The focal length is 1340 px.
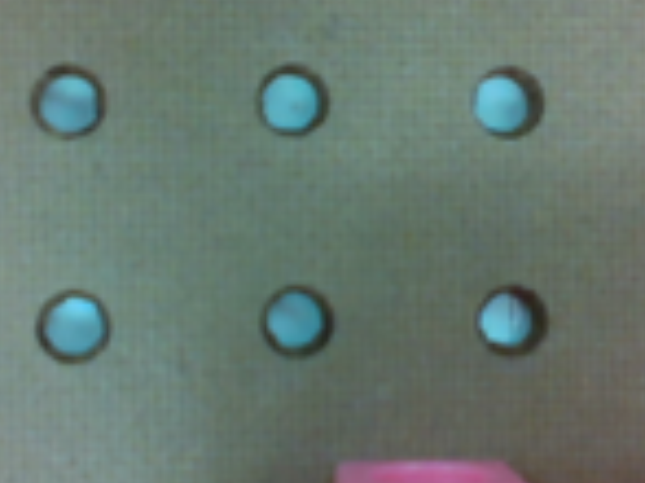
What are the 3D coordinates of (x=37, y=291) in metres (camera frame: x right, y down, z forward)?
(-0.032, 0.006, 0.152)

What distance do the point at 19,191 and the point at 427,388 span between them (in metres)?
0.052

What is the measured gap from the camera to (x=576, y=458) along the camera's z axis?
158 mm

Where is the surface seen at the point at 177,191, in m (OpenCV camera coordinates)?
(-0.017, -0.006, 0.154)

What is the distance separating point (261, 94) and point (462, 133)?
0.94 inches

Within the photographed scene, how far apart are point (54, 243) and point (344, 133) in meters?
0.035

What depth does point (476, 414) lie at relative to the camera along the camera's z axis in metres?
0.157

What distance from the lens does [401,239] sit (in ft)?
0.513

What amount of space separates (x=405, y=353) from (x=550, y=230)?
22 mm

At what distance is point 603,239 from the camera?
15.9 cm

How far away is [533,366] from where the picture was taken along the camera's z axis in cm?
15.8

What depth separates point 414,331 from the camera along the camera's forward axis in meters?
0.156

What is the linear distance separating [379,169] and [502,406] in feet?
0.103

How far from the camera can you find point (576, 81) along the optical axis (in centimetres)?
15.9

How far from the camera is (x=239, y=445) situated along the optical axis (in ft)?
0.506

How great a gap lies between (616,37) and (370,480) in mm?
60

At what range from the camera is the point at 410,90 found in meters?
0.157

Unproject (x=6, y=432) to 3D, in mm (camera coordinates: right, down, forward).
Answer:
(-36, 22, 152)
